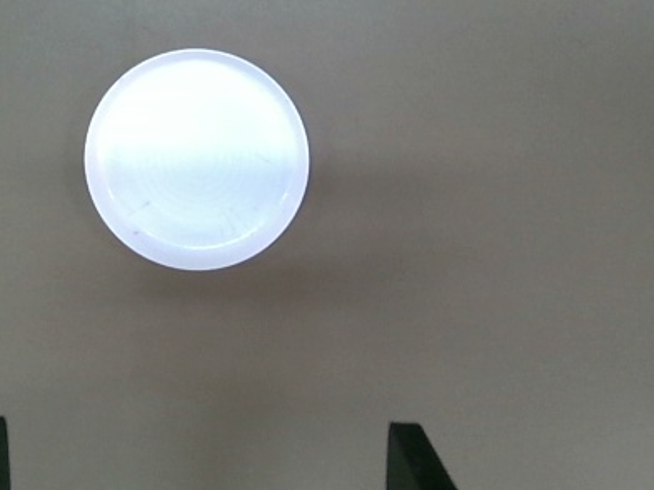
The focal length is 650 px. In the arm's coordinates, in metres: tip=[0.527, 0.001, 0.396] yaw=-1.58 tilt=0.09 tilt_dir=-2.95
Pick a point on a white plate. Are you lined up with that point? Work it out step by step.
White plate: pixel (196, 140)
Going straight down, the gripper lands at: (220, 179)
Gap right in the image ~ -0.020 m
Gap up in the image ~ 0.034 m
Image right, in the arm's axes = (cos(yaw), sin(yaw)) = (cos(-1.58), sin(-1.58)) = (-0.009, -1.000)
Image up, in the arm's axes = (-sin(yaw), cos(yaw)) = (1.000, -0.009)
Move = gap right * image right + gap up * image up = -0.020 * (-0.009, -1.000) + 0.034 * (1.000, -0.009) = (0.034, 0.020) m
New position = tip + move = (0.527, 0.001) + (0.034, 0.020) = (0.561, 0.021) m
Length of the move = sqrt(0.034**2 + 0.020**2) = 0.039 m
Lined up (within 0.02 m)? 0.039 >= 0.02, so no
